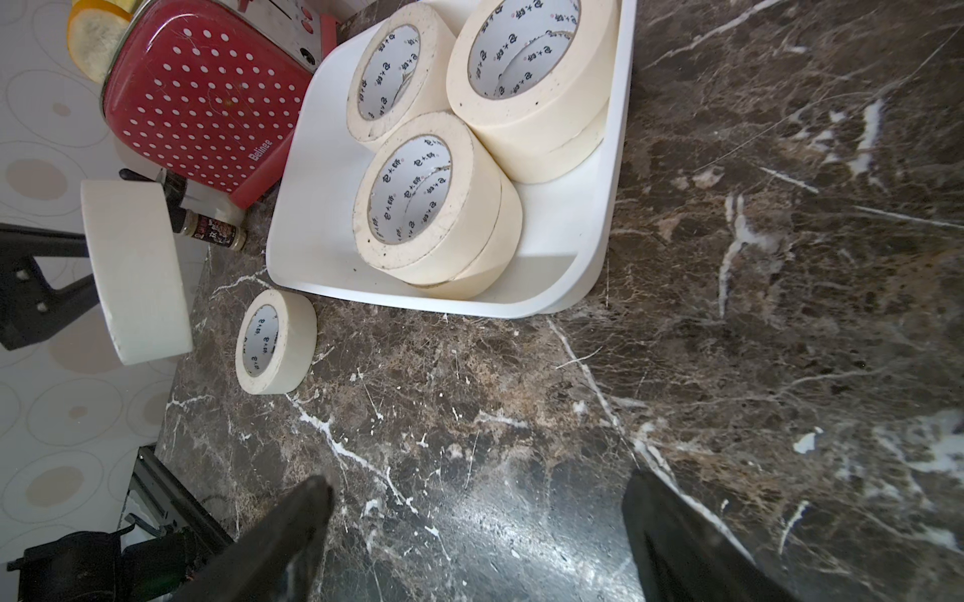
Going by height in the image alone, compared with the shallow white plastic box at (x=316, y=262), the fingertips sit lower.
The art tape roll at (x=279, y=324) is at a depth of 384 millimeters.
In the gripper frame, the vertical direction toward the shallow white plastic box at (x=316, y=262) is down.
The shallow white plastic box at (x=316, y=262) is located 358 millimeters from the end effector's fingertips.
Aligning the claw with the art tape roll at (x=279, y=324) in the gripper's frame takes 232 millimeters to the left and 108 millimeters down.
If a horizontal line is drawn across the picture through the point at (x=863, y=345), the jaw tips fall below it.
